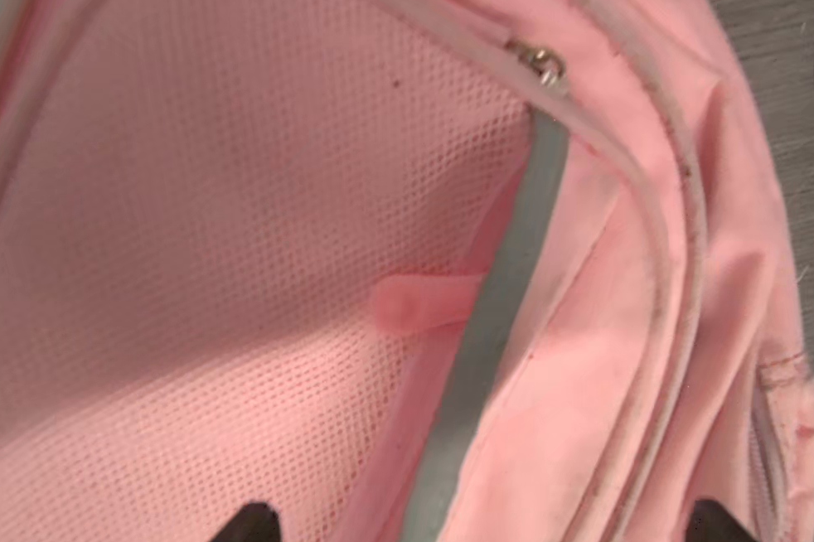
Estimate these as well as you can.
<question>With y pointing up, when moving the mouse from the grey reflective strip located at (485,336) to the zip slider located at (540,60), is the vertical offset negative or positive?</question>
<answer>positive</answer>
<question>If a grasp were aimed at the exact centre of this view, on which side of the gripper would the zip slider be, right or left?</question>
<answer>right</answer>
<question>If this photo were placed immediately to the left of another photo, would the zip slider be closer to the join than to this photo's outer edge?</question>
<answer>yes</answer>
